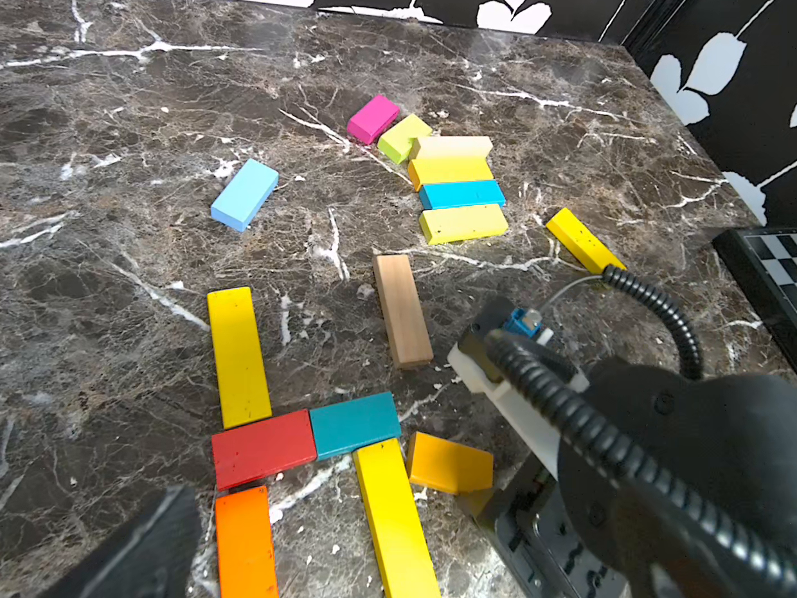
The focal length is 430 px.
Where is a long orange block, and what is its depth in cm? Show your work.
Location: (249, 570)
Edges: (218, 574), (275, 569)
Size in the image = √((275 − 218)² + (574 − 569)²) = 57 px
True size ≈ 3.0 cm
Distance = focal length × true size / size in the image = 430 × 3.0 / 57 = 22.6 cm
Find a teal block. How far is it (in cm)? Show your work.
Location: (355, 422)
Edges: (313, 436), (397, 415)
Size in the image = √((397 − 313)² + (436 − 415)²) = 87 px
True size ≈ 5.9 cm
Distance = focal length × true size / size in the image = 430 × 5.9 / 87 = 29.2 cm
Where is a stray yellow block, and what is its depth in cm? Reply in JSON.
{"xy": [583, 239], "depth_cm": 46.5}
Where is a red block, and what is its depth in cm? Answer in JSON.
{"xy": [261, 448], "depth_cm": 27.0}
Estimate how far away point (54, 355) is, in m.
0.273
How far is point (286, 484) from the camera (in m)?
0.278
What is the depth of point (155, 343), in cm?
29.6
